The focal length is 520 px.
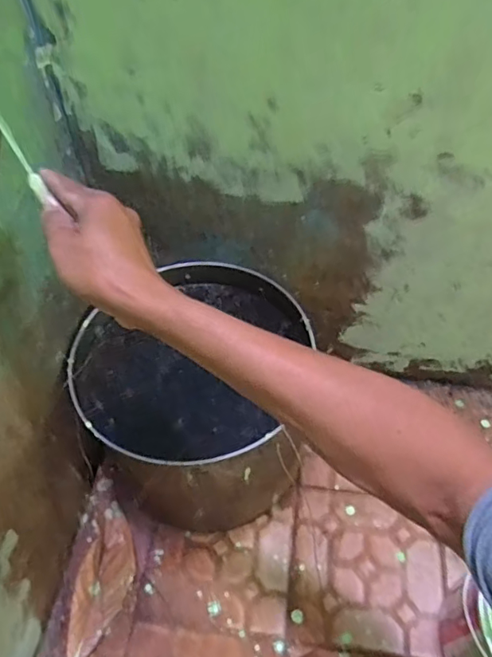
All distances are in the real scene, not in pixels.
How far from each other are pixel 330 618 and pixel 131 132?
64.6 centimetres

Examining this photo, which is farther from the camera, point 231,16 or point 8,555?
point 8,555

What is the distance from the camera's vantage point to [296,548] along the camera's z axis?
0.72m

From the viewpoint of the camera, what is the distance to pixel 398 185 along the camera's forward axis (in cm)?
57.7

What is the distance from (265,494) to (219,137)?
1.494ft

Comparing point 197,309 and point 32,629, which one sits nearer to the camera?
point 197,309

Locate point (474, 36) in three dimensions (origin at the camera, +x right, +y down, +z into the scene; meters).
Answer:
(0.198, -0.252, 0.446)

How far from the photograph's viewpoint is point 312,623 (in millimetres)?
666

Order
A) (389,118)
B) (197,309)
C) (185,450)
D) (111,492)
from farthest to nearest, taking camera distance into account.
1. (111,492)
2. (185,450)
3. (389,118)
4. (197,309)

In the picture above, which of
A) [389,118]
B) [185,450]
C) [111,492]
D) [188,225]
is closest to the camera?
[389,118]

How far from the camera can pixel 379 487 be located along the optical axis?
1.030 ft

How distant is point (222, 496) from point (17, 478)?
231 millimetres

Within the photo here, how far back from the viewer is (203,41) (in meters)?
0.48

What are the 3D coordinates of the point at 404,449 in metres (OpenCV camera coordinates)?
(0.092, 0.070, 0.301)

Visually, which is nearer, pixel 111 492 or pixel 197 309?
pixel 197 309

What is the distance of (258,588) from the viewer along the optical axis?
0.69 metres

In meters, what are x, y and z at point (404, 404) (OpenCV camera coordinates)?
(0.095, 0.045, 0.309)

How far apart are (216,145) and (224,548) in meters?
0.54

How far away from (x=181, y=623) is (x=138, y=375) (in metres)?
0.33

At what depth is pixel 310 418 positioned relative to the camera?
318 millimetres

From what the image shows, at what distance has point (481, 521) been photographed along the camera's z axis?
0.869 feet

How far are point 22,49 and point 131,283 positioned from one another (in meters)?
0.31

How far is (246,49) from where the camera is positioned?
48.4 centimetres
